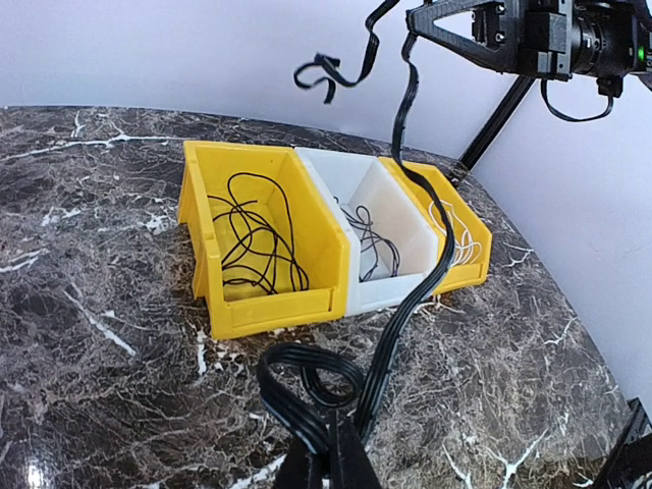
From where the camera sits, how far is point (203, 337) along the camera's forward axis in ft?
0.882

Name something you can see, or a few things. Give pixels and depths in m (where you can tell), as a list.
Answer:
- white bin (405,226): 0.384 m
- thin black cable (269,253)
- black flat ribbon cable (386,361)

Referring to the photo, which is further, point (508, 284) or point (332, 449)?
point (508, 284)

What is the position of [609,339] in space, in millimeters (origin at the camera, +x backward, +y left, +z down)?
(-546, -625, 200)

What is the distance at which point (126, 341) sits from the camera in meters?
0.238

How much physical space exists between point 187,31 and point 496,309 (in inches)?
23.73

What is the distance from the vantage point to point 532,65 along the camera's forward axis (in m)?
0.177

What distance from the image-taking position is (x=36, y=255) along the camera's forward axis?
244mm

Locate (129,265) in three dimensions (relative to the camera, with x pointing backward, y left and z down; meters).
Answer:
(-0.283, 0.168, 0.017)

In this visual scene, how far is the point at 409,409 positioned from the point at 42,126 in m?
0.547

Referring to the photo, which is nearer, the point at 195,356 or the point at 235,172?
the point at 195,356

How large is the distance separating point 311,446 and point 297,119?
0.613 meters

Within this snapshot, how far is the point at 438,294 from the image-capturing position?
423 mm

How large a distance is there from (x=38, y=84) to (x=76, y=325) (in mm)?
410

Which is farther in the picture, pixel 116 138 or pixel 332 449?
pixel 116 138

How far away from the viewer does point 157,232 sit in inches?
12.58

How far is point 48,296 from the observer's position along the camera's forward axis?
22.8 cm

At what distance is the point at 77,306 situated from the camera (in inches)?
9.31
